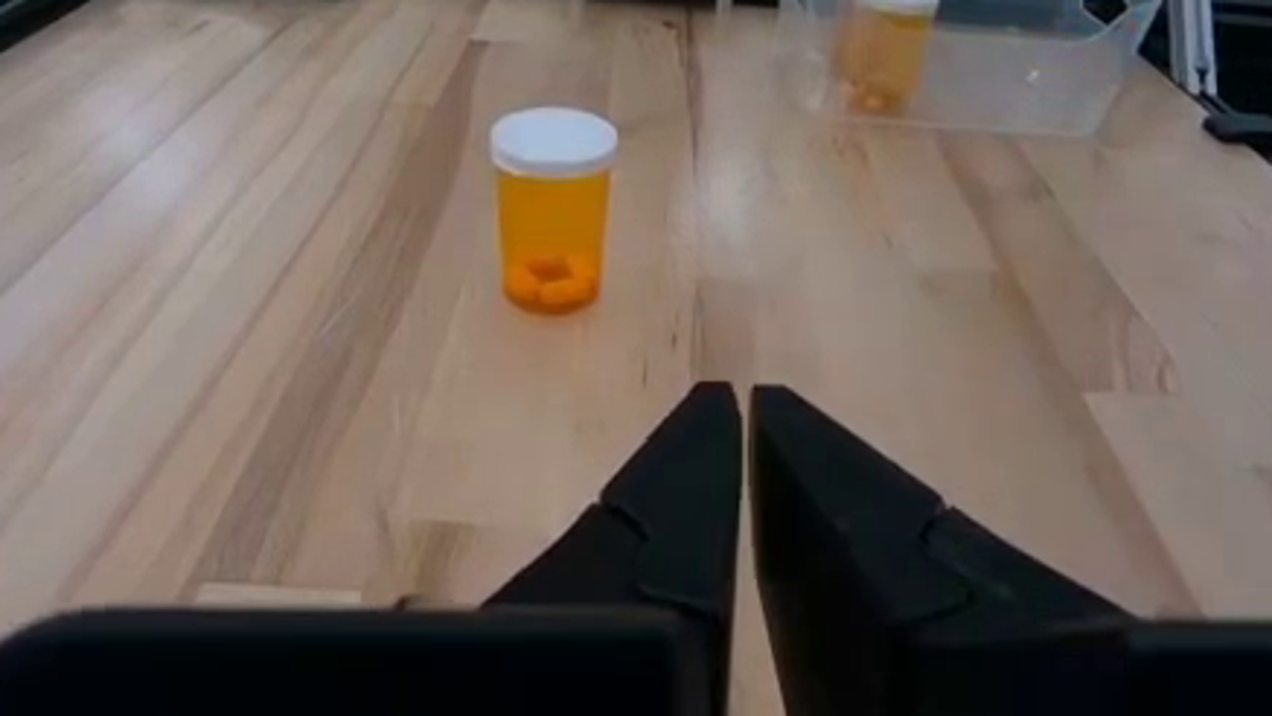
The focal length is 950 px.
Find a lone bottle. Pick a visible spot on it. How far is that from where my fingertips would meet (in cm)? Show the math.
Where the fingertips would meet: at (758, 439), depth ≈ 11.0 cm
Lone bottle: at (554, 205), depth ≈ 34.2 cm
Ahead = object depth − fingertip depth = 34.2 − 11.0 = 23.2 cm
Right of the fingertips ≈ -5.2 cm
Down from the fingertips ≈ -4.4 cm
Distance = √(ahead² + right² + down²) = √(23.2² + (-5.2)² + (-4.4)²) = 24.2 cm
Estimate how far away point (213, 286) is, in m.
0.365
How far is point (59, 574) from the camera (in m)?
0.249
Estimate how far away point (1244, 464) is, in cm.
33.0
